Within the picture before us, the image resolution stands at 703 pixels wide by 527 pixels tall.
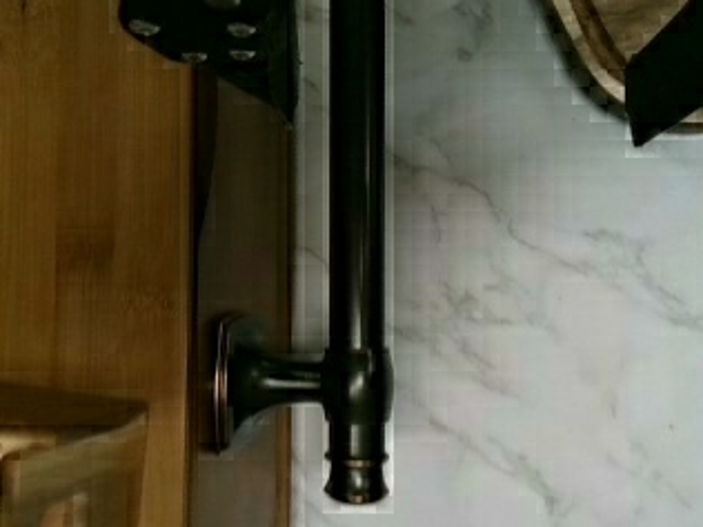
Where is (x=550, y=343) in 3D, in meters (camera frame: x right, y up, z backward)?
(0.092, -0.037, -0.322)

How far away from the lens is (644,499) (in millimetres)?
311

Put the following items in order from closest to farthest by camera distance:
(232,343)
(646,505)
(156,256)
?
(156,256)
(232,343)
(646,505)

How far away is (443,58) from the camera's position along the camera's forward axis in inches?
13.32

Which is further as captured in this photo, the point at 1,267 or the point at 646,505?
the point at 646,505

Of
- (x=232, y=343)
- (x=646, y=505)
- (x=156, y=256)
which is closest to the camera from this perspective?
(x=156, y=256)

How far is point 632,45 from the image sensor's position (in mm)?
307

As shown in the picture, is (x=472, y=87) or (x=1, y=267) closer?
(x=1, y=267)

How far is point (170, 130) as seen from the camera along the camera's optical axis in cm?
22.7

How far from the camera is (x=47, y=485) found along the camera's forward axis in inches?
6.81

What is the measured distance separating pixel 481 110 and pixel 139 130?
0.173 meters

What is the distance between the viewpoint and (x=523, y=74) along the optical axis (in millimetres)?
331

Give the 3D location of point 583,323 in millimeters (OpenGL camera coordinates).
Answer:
(106, -27, -320)

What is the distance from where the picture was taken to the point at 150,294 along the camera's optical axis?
22.5cm

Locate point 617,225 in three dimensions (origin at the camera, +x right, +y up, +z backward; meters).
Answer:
(0.121, 0.017, -0.319)

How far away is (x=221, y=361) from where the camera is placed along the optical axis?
24.6cm

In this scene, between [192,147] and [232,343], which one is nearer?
[192,147]

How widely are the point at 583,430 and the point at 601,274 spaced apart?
2.80 inches

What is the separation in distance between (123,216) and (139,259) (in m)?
0.016

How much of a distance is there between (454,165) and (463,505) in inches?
6.34

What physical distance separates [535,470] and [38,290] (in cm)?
22.7

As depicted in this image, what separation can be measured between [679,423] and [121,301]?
0.243 m

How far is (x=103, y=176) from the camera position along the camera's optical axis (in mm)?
232
